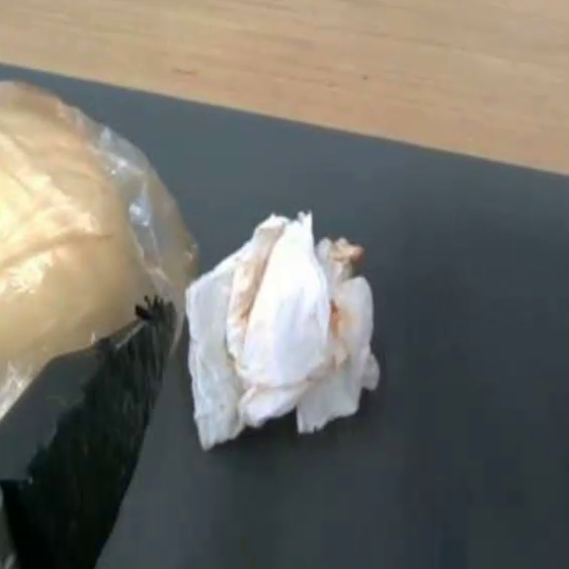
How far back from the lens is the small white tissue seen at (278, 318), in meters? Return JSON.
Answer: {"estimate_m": 0.141}
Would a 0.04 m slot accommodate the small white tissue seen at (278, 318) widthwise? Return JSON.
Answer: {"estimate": false}
